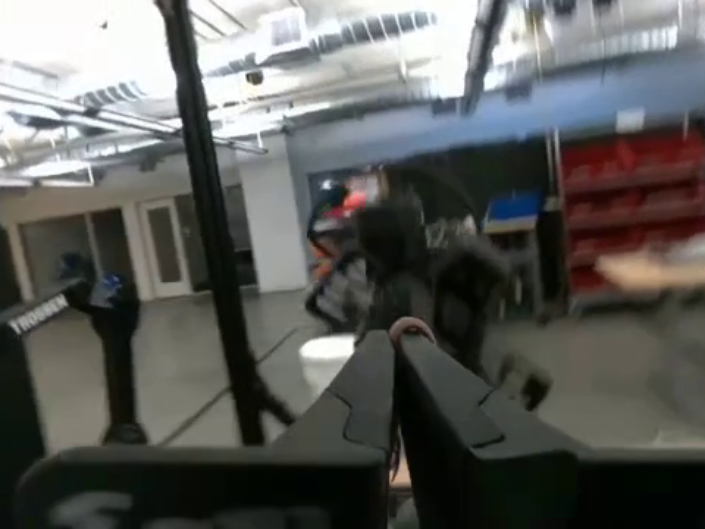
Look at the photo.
Query: Are the camera and the spot at pixel (639,221) separated by more than 1.8 metres? Answer yes or no.
Result: yes
Query: Are the camera and the spot at pixel (626,155) separated by more than 9 metres? Answer yes or no.
Result: no
Query: In three-dimensional space, how far apart are the spot at pixel (124,37) and the spot at pixel (467,334)?
Result: ~4.03 metres
